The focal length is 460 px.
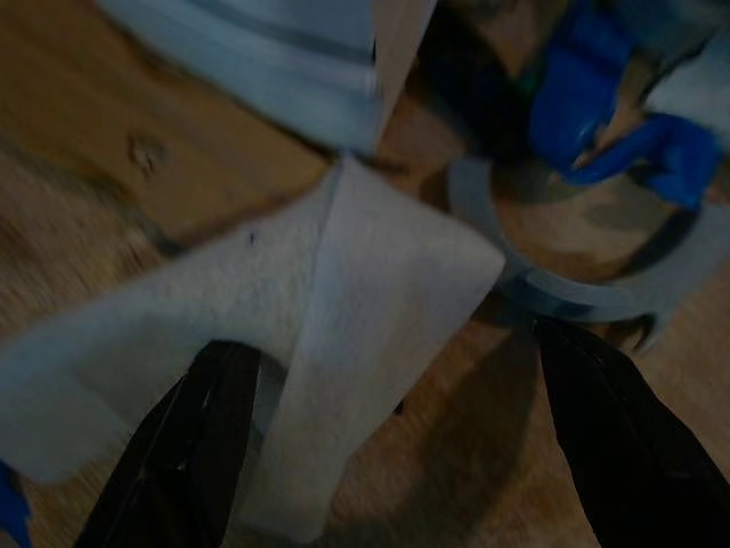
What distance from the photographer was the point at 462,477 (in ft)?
0.37

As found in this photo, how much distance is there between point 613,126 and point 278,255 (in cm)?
8.3

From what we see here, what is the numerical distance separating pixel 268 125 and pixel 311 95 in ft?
0.04

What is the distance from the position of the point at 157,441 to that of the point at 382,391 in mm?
46

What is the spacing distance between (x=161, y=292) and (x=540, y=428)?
0.09 metres

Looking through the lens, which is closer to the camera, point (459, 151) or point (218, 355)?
point (218, 355)

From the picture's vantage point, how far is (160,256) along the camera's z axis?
104 mm

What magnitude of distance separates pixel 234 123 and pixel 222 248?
0.096 feet

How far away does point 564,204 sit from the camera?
0.11m

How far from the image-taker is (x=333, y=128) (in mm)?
100

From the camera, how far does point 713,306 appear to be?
116mm

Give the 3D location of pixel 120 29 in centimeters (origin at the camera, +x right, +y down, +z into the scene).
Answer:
(-5.5, -5.4, 10.4)

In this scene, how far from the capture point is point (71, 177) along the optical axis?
11.2 cm

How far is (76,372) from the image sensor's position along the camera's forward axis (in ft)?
0.32

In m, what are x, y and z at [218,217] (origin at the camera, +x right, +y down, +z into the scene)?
(-0.032, -0.011, 0.102)

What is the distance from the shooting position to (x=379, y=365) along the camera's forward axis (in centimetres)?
9.5

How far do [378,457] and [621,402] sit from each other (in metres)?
0.06

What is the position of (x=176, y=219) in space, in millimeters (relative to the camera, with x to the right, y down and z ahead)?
(-42, -11, 104)

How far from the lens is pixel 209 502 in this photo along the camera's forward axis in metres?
0.07
